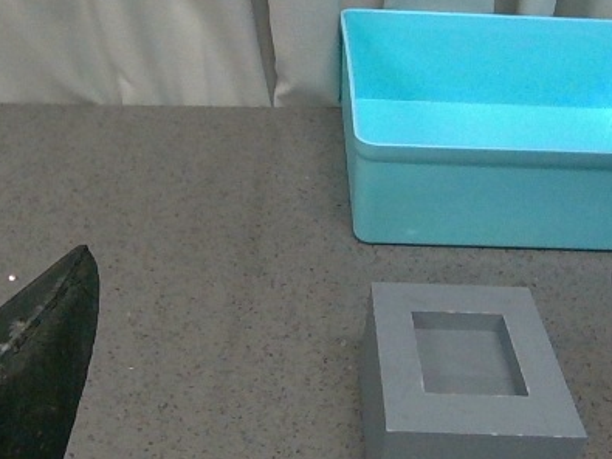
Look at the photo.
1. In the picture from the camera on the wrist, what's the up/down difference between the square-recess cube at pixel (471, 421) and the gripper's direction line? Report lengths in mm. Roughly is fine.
Approximately 183 millimetres down.
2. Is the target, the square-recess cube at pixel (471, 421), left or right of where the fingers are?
right
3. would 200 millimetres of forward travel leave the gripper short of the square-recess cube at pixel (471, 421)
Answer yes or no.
No
